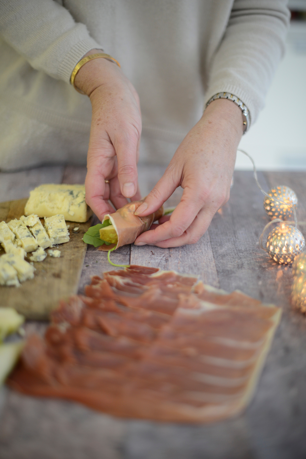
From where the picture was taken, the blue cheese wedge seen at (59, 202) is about 533 mm away.
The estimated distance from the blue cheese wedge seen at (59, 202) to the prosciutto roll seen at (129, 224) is 118 mm.
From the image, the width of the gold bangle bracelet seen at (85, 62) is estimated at 58 mm.
